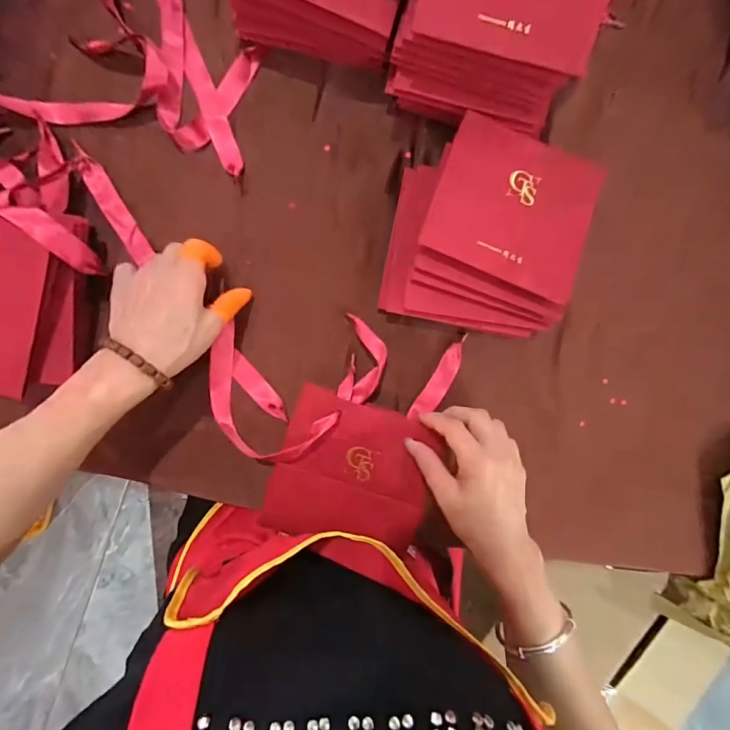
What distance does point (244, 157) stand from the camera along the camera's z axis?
365 mm

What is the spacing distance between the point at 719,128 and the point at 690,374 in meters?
0.267

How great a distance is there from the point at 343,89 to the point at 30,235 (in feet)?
0.951

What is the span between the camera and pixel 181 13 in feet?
1.187

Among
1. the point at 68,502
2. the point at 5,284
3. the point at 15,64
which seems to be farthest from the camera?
the point at 68,502

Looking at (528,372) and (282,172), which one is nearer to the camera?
(282,172)

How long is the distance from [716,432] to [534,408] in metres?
0.186

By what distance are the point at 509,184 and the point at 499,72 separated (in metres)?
0.086

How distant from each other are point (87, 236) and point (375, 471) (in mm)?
325

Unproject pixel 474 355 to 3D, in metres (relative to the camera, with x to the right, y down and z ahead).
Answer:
(0.117, -0.010, 0.427)

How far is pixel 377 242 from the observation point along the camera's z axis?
37.4 centimetres

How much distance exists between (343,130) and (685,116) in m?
0.378

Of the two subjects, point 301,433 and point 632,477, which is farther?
point 632,477

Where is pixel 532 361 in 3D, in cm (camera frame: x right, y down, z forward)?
(17.1, -0.4, 40.9)

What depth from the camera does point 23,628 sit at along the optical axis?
2.731 ft

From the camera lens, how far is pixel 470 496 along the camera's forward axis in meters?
0.304

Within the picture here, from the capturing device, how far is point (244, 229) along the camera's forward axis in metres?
0.370

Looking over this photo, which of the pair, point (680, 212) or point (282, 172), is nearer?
point (282, 172)

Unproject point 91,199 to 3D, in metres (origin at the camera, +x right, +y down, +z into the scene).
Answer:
(-0.243, -0.147, 0.352)

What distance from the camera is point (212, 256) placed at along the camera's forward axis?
0.338 metres

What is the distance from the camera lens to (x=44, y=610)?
0.844 metres

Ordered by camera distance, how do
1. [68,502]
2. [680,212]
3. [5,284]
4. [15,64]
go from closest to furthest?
[5,284], [15,64], [680,212], [68,502]

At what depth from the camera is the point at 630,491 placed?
399mm
